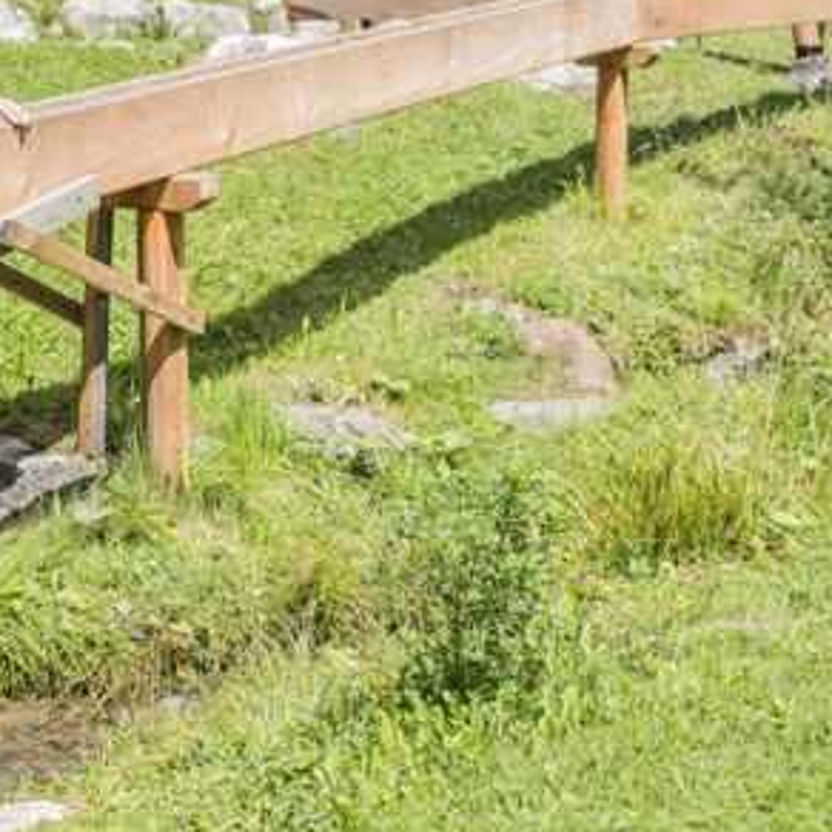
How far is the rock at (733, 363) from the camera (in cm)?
722.3
